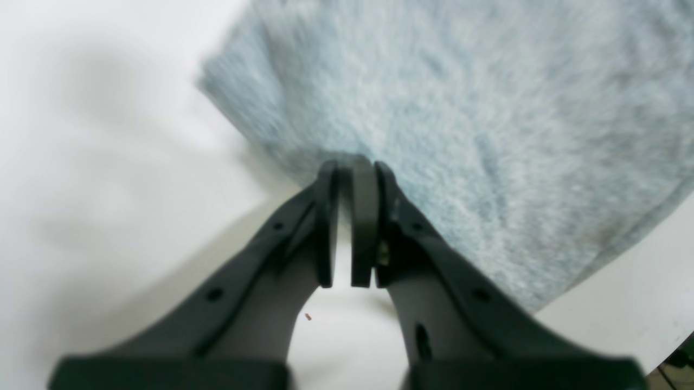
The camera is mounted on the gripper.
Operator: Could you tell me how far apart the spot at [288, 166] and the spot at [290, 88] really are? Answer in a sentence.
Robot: Going straight from the spot at [288, 166] to the spot at [290, 88] covers 0.039 m.
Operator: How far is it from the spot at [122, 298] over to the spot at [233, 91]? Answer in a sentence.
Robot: Measured in 3D, the distance from the spot at [122, 298] to the spot at [233, 91] is 0.143 m.
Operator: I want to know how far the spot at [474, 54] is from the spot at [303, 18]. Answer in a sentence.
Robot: The estimated distance from the spot at [303, 18] to the spot at [474, 54] is 0.083 m.
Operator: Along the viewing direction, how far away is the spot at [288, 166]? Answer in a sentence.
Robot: Along the camera's viewing axis, the spot at [288, 166] is 0.156 m out.
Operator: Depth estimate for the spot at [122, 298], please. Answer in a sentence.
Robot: The range from the camera to the spot at [122, 298] is 0.176 m.
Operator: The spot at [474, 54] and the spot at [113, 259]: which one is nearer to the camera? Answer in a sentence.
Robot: Out of the spot at [474, 54] and the spot at [113, 259], closest to the camera is the spot at [474, 54].
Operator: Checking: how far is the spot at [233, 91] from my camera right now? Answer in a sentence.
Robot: Measured from the camera, the spot at [233, 91] is 0.143 m away.
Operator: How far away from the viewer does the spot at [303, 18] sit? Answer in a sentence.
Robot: The range from the camera to the spot at [303, 18] is 0.136 m.
